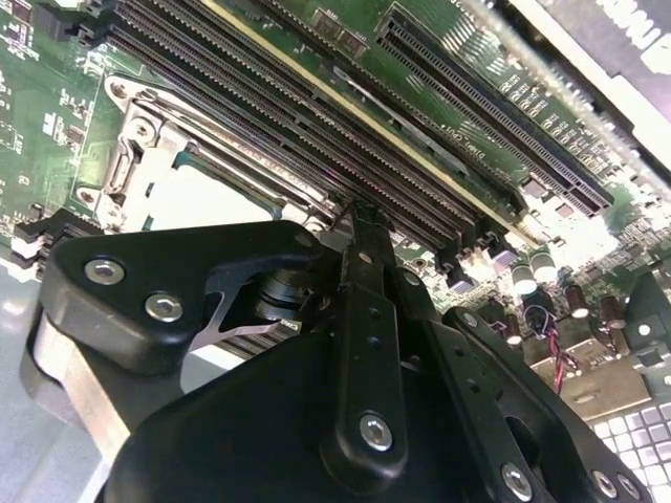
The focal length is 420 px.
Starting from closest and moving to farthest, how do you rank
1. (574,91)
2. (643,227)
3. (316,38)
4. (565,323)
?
(574,91) → (316,38) → (643,227) → (565,323)

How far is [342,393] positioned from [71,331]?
4.6 centimetres

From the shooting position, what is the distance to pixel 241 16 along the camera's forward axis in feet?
0.366

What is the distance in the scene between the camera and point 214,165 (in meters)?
0.147

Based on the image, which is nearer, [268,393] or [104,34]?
[268,393]

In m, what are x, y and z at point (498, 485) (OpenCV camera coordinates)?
(0.024, 0.035, 0.061)

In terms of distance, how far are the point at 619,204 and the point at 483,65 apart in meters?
0.069

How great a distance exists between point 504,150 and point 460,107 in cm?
2.6

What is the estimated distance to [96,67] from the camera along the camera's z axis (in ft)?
0.438

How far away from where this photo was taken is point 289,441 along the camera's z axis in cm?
6.2

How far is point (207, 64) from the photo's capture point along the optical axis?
0.125 m

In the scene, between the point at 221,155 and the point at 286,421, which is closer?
the point at 286,421

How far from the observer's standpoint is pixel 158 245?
8.3 centimetres

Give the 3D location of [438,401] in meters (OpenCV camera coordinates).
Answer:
(0.020, 0.030, 0.081)

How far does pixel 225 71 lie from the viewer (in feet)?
0.413

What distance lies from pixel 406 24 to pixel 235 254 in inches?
2.82

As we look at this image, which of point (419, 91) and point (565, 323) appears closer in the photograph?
point (419, 91)

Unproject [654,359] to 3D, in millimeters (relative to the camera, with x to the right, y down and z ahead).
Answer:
(117, 40, 149)

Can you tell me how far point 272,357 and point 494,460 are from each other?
0.041 metres

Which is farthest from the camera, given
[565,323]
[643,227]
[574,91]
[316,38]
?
[565,323]

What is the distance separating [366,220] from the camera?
0.470ft

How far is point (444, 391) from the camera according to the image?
3.14 inches

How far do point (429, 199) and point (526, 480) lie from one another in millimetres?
98
